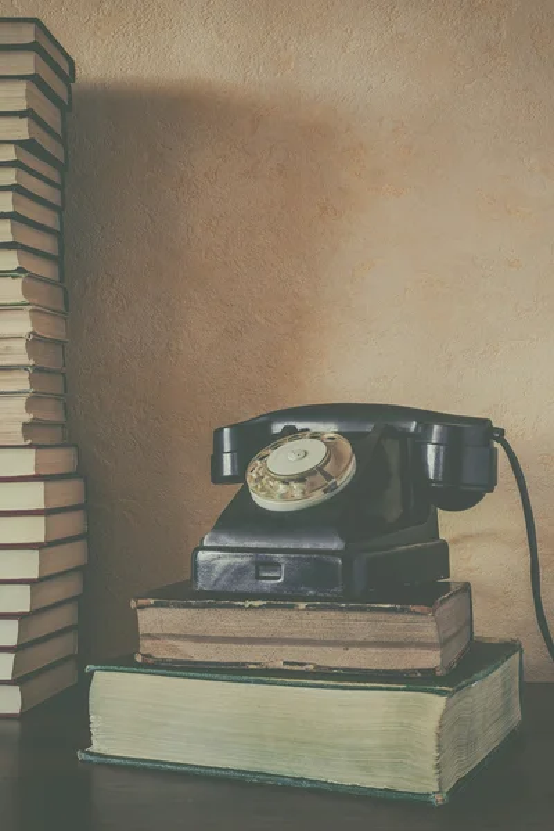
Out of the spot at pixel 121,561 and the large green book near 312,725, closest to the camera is the large green book near 312,725.
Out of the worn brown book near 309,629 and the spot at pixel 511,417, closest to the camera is the worn brown book near 309,629.
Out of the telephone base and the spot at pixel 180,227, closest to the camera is the telephone base.
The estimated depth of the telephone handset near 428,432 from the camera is 1243 mm.
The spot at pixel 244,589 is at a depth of 1119 mm.
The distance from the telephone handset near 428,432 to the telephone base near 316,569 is 200 mm.
